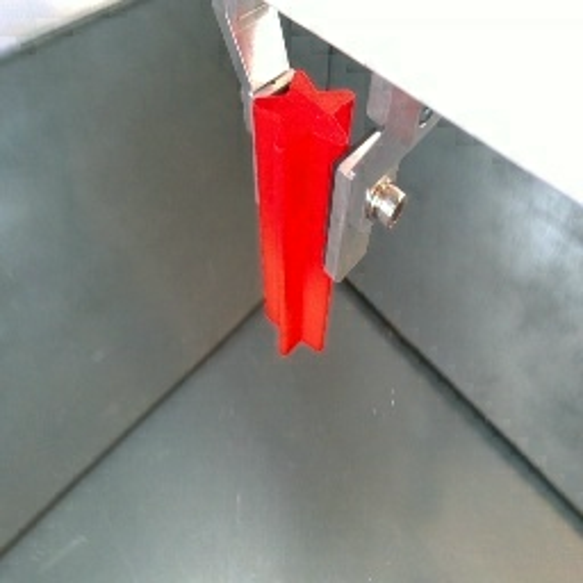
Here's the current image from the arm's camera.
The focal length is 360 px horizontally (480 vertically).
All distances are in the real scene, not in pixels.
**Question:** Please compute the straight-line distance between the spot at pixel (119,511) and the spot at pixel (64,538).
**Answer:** About 3.8 cm.

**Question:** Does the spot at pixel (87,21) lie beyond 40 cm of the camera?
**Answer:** No.

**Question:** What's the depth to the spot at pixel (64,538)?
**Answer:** About 25.4 cm.

